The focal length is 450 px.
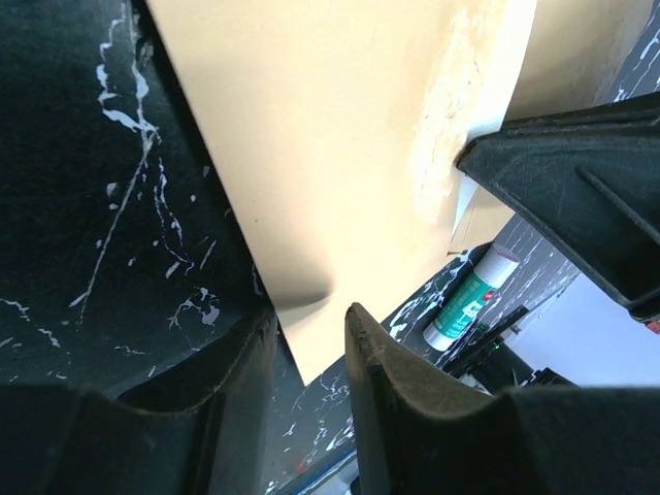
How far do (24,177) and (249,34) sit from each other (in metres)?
0.044

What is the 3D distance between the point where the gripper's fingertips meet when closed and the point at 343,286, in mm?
24

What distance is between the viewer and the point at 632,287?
16.0cm

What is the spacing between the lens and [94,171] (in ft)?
0.252

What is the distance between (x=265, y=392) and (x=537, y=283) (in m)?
0.490

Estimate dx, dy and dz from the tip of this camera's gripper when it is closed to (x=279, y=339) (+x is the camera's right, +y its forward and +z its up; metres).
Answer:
(-0.012, 0.023, -0.017)

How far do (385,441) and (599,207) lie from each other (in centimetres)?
12.3

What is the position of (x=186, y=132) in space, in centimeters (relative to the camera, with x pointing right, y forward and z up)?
(-2.7, 8.4, 2.2)

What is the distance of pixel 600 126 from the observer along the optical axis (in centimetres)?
14.5

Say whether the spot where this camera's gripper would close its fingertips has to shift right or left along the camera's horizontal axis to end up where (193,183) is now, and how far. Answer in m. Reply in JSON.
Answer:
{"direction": "left", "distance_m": 0.021}

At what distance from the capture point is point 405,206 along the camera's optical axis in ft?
0.518

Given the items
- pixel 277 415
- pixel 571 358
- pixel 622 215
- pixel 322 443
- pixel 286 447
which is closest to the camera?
pixel 622 215

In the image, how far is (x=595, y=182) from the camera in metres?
0.145

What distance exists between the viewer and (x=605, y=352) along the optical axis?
0.768 metres

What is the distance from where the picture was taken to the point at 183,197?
9.4 centimetres

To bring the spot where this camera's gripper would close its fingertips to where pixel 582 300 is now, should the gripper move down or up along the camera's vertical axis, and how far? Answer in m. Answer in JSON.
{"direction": "down", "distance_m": 0.072}

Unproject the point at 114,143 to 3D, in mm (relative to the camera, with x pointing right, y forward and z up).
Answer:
(-37, 76, 18)

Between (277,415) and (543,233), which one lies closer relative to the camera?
(543,233)

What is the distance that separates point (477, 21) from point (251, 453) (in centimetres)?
12.1

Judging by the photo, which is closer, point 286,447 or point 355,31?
point 355,31

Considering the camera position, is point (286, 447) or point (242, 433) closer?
point (242, 433)

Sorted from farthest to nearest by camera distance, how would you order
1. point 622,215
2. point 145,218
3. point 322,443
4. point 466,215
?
point 322,443 > point 466,215 > point 622,215 > point 145,218

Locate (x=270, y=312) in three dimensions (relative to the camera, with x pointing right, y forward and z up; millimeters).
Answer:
(-19, 142, -21)

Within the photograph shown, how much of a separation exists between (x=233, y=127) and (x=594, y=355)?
2.856ft

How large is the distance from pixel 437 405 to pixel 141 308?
0.252ft

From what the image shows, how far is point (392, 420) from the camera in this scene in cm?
6.6

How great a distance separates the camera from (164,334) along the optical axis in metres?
0.122
